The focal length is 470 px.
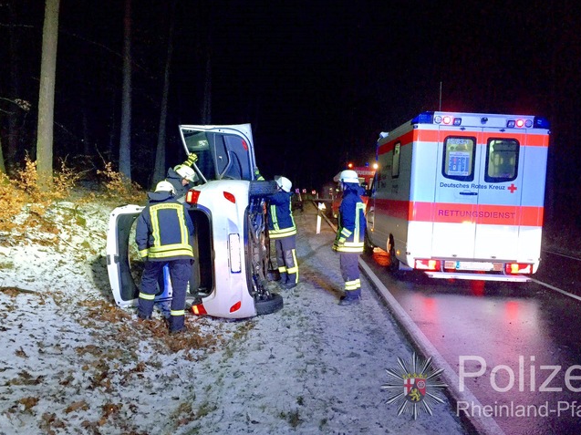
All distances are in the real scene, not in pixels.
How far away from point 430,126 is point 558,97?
20274 mm

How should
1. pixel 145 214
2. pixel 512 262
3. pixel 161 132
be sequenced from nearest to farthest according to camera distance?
pixel 145 214 < pixel 512 262 < pixel 161 132

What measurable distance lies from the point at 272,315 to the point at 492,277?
4.60 meters

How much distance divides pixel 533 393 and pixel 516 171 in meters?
5.22

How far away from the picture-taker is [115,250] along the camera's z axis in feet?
19.4

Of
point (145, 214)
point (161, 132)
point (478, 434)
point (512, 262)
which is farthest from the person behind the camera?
point (161, 132)

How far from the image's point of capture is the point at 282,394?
14.1 ft

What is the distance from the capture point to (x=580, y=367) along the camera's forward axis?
5370mm

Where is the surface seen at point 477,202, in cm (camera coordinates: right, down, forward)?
(356, -28, 881)

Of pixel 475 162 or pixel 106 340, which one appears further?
pixel 475 162

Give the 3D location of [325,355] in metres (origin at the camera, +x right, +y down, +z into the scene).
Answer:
(0.40, 1.57, 5.28)

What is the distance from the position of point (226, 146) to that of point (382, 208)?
517cm

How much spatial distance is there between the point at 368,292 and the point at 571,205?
19656 mm

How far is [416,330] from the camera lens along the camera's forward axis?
620cm

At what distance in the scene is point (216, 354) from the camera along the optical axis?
5381mm

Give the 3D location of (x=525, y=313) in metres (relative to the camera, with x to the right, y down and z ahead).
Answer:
(3.97, 1.62, 7.75)

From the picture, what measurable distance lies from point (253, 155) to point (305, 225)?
13.9 metres

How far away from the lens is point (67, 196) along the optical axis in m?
10.4

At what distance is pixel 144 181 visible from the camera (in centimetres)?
2961

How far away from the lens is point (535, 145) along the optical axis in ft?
28.4

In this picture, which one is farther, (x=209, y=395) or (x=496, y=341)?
(x=496, y=341)

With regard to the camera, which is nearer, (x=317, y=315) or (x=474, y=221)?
(x=317, y=315)

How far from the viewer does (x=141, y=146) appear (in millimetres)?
32010
